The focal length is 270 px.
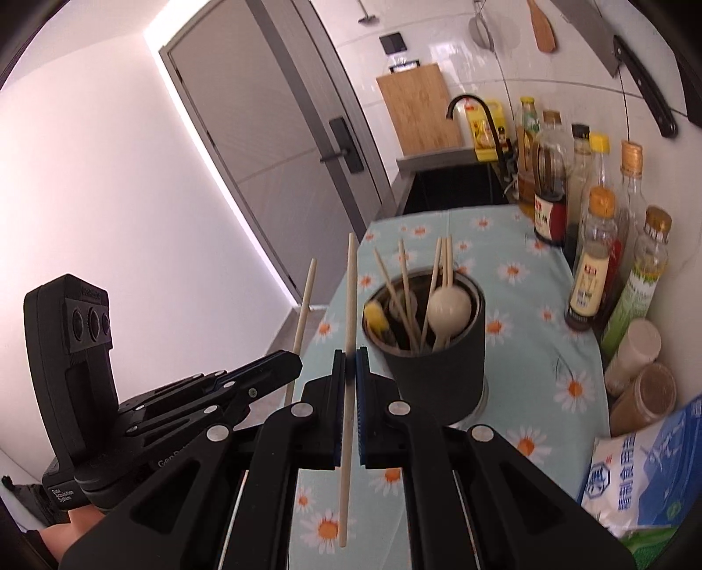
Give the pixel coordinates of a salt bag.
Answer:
(645, 474)

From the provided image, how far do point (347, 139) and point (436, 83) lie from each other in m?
0.47

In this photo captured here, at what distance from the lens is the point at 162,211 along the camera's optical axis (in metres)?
1.12

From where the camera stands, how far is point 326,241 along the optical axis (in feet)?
5.03

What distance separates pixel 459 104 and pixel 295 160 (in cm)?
81.6

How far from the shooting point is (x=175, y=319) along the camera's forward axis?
1208 millimetres

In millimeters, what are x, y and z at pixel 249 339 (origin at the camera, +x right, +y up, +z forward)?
(-641, -316, 1664)

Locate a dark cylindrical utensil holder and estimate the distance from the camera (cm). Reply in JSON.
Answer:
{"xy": [443, 377], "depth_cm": 20.0}

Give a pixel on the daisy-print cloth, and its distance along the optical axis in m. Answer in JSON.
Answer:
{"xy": [527, 307], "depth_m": 0.349}

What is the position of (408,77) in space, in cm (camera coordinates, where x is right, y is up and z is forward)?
(22.7, 80.6, 76.2)

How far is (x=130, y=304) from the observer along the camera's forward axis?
98.7 cm

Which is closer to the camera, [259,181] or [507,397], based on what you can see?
[507,397]

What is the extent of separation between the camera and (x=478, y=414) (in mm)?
269

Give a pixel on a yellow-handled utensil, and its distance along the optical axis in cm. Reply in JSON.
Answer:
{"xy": [376, 317], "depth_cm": 22.1}

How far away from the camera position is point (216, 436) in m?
0.06

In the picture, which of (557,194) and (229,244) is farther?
(229,244)

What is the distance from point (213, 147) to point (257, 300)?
3.366ft

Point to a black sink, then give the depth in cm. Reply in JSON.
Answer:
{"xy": [452, 189], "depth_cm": 96.5}

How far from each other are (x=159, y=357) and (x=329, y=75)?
5.083 feet

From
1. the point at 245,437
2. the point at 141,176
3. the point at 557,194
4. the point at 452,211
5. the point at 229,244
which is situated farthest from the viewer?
the point at 229,244

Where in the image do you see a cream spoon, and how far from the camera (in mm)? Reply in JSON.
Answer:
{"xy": [449, 309], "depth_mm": 230}

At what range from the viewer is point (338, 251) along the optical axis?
5.103 ft

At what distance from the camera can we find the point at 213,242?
4.686ft
